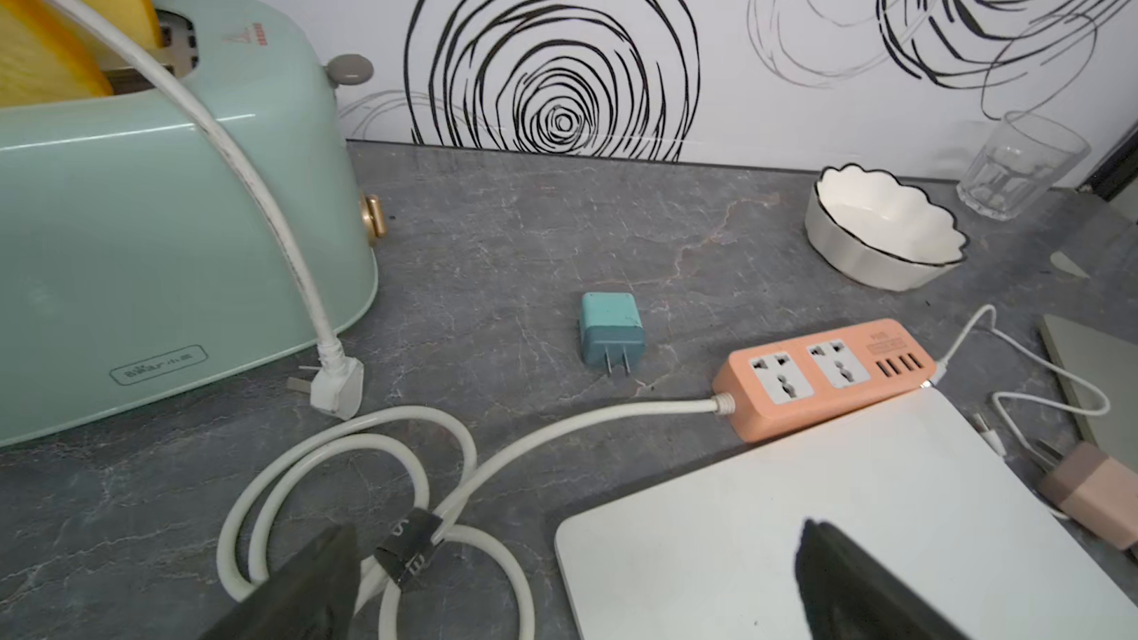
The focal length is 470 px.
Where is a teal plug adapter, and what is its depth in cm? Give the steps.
Location: (610, 319)
Endpoints: (612, 292), (612, 363)
Size in pixels = 363 − 292 = 71 px
True size ≈ 4.8 cm
Depth = focal length × true size / size in pixels = 470 × 4.8 / 71 = 31.8 cm
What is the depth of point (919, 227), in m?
0.471
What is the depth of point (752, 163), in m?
0.590
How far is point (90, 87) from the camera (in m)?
0.184
